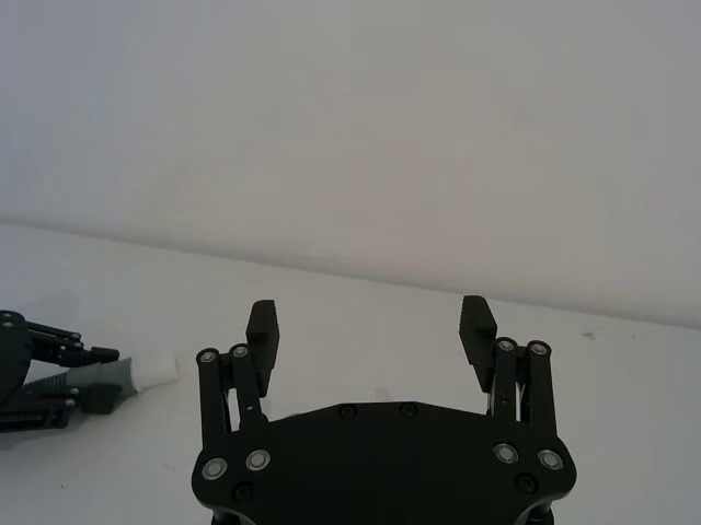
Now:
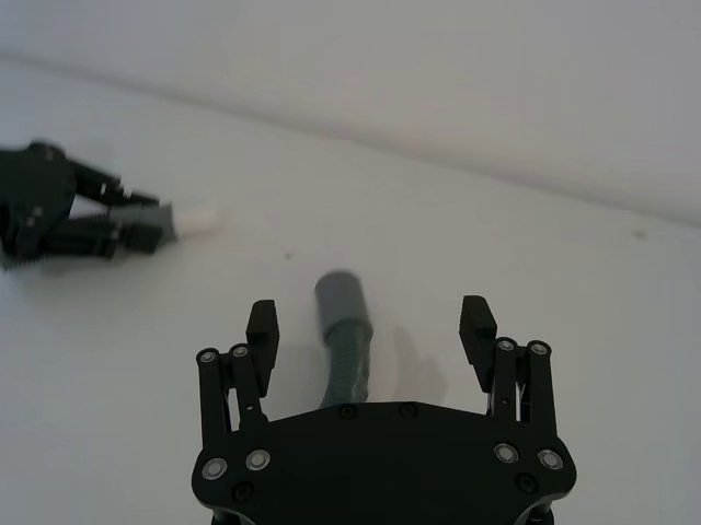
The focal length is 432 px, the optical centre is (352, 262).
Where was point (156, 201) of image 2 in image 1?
[115, 358]
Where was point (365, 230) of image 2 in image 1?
[324, 362]
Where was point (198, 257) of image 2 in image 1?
[157, 411]
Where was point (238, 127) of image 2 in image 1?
[199, 269]
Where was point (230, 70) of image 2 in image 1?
[190, 218]
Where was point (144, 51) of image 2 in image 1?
[109, 207]
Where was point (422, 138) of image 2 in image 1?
[373, 262]
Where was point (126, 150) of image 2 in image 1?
[88, 303]
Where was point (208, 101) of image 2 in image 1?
[171, 245]
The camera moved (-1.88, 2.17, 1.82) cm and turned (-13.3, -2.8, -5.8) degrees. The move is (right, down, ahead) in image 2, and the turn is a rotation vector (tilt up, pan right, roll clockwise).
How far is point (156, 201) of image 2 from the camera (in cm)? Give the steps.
Same point in image 1: (115, 358)
Lens distortion: small
Without the rotation = (115, 358) rotated by (13.3, 2.8, 5.8) degrees = (142, 233)
Parallax in y = 233 − 201 = 32 px
Pixels from centre = 233 − 262 = -29 px
Depth = (focal length × move down − pixels from centre × move ahead) ÷ parallax = (432 × 2.17 − (-29) × 1.82) ÷ 32 = (937.44 − (-52.78)) ÷ 32 = 990.22 ÷ 32 = 30.9 cm
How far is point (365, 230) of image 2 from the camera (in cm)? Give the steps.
Same point in image 1: (324, 362)
Lens distortion: small
Without the rotation = (324, 362) rotated by (13.3, 2.8, 5.8) degrees = (341, 258)
Parallax in y = 258 − 230 = 28 px
Pixels from centre = 258 − 262 = -4 px
Depth = (focal length × move down − pixels from centre × move ahead) ÷ parallax = (432 × 2.17 − (-4) × 1.82) ÷ 28 = (937.44 − (-7.28)) ÷ 28 = 944.72 ÷ 28 = 33.7 cm
